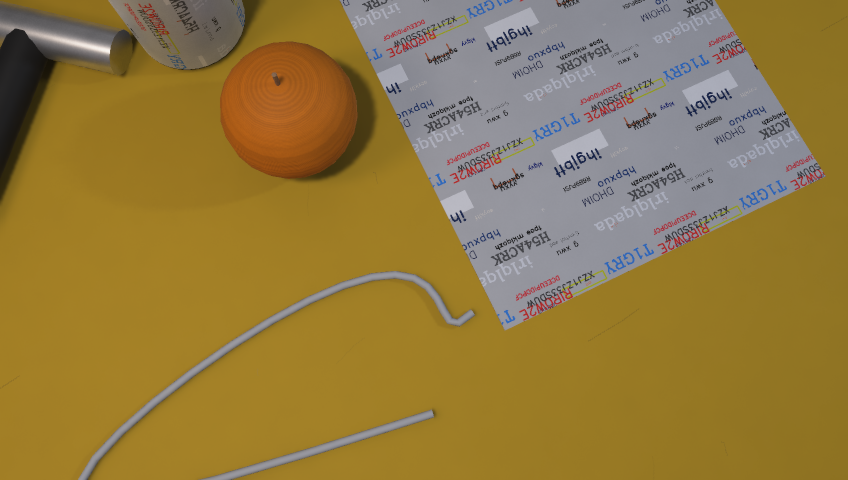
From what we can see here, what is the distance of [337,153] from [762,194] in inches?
9.68

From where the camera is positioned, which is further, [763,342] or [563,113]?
[563,113]

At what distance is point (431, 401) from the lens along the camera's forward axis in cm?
41.3

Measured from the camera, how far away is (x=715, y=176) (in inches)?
17.45

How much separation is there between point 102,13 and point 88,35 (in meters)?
0.04

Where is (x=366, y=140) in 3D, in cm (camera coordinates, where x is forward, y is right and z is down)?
(44.9, -3.4, -5.9)

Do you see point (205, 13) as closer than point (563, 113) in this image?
Yes

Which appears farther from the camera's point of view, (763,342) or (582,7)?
(582,7)

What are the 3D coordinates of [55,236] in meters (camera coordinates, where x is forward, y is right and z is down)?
(0.435, -0.211, -0.002)

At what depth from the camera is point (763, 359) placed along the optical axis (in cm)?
41.8

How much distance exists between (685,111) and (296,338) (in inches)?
10.39

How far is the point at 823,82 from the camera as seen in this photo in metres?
0.46

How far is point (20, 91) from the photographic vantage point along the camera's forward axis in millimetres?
435

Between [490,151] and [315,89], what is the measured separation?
4.51 inches

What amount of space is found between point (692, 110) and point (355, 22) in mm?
210

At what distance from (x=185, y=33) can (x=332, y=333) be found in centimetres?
18.4

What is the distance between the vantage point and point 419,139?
44.9cm

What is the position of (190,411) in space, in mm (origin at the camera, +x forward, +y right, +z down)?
(411, -126, 93)

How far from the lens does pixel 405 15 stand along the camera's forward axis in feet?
1.53

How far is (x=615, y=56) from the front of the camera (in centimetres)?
46.1

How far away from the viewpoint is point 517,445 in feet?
1.34
